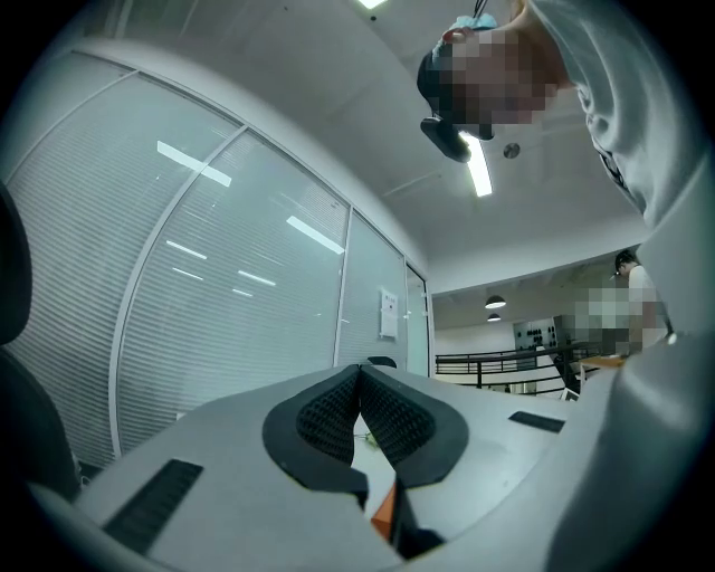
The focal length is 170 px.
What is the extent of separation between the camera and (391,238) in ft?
7.384

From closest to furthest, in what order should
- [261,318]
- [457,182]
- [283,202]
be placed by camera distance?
[261,318], [283,202], [457,182]

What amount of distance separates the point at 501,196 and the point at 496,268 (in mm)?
1523

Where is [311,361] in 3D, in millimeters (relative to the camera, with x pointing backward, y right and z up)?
(-953, -292, -465)

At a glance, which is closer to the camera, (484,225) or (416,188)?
(416,188)

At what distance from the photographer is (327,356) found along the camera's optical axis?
1.055 m

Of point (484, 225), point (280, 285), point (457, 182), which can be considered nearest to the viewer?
point (280, 285)

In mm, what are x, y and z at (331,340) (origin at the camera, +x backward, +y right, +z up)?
(-1111, -191, -378)

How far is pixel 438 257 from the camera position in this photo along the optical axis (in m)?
3.513

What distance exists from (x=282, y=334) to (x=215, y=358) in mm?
356

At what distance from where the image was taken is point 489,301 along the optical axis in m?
4.221

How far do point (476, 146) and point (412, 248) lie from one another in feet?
6.158

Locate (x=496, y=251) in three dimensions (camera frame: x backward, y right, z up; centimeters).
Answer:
(-274.8, 269.3, 65.0)

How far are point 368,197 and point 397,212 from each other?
89.0 centimetres

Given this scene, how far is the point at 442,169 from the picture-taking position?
2.369m

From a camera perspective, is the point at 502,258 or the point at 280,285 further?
the point at 502,258

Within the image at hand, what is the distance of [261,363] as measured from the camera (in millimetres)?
732

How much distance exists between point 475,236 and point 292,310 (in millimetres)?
3814

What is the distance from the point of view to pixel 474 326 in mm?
7800

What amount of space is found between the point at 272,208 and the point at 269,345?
81.8 centimetres

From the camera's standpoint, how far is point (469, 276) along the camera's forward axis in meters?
2.958

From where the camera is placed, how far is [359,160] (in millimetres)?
2066

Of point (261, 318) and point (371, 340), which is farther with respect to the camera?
point (371, 340)
